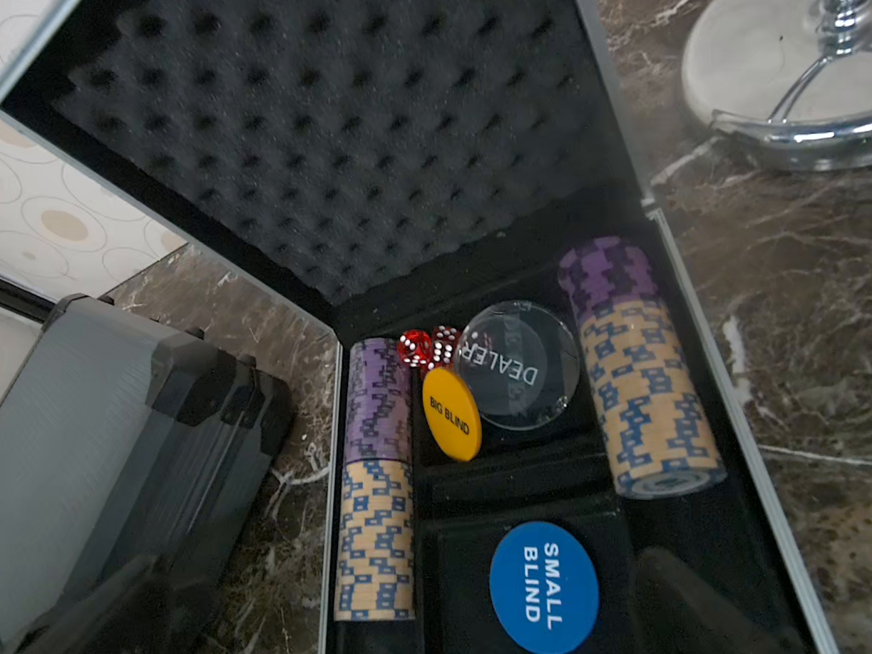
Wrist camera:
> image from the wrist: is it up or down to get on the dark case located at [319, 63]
up
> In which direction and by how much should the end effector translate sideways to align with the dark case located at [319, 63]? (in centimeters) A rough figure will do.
left 3 cm
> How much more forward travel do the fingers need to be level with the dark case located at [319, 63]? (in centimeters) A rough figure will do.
15 cm
